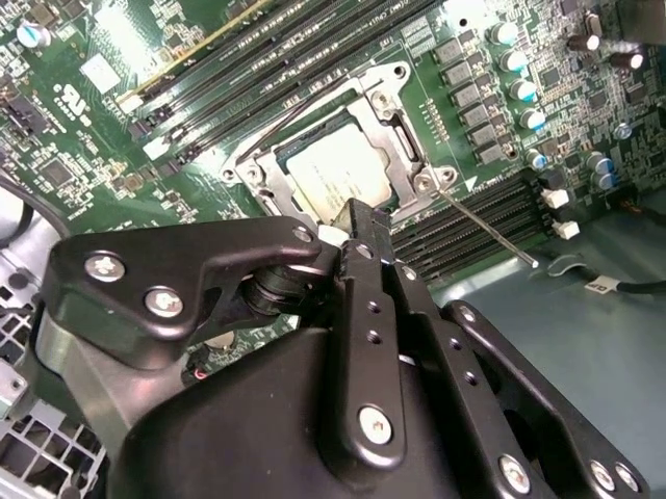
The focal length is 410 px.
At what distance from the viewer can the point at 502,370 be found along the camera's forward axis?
0.104m

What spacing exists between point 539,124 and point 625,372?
0.110m

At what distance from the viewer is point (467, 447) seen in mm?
70

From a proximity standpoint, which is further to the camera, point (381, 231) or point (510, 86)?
point (510, 86)

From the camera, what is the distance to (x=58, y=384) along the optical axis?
0.075 meters

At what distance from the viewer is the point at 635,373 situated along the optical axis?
0.155 meters

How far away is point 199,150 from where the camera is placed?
196mm

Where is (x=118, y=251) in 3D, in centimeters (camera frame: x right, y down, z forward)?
(-3.9, 0.1, 7.5)

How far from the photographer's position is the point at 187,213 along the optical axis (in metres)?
0.215

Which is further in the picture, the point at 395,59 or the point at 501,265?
the point at 501,265

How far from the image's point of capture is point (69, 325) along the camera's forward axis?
67 millimetres

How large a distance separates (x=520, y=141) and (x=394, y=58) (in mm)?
73

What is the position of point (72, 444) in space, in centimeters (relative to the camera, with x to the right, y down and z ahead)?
(-15.0, 11.4, 23.5)

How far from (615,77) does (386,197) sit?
0.377ft

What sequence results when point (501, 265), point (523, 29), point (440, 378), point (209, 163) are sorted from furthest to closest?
point (501, 265) → point (209, 163) → point (523, 29) → point (440, 378)

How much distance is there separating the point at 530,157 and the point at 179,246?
176 mm

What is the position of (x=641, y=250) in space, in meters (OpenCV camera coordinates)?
(0.145, 0.001, 0.191)

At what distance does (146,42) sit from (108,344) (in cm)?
15.6

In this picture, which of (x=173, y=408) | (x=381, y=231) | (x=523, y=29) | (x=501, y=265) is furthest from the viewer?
(x=501, y=265)

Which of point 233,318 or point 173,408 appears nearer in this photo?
point 173,408

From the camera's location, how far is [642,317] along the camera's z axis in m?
0.169

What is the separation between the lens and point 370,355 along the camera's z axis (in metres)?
0.078

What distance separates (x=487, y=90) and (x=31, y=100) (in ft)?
0.683
